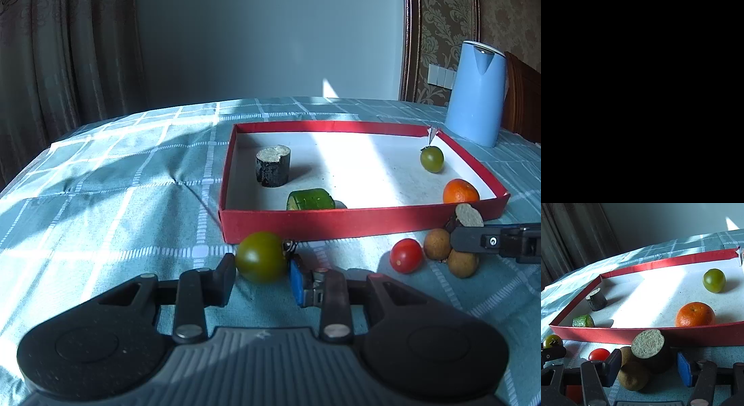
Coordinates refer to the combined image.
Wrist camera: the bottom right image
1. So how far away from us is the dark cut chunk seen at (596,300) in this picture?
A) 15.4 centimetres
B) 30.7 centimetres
B)
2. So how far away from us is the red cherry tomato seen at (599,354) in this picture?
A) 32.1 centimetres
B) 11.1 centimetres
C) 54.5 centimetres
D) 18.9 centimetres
D)
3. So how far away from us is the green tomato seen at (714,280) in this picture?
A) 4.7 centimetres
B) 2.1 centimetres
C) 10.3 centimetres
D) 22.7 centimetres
D)
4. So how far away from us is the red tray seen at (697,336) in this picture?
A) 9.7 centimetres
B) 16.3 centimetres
B)
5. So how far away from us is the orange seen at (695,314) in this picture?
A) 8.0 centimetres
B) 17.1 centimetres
B)
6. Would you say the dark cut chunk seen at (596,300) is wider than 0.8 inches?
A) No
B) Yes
B)
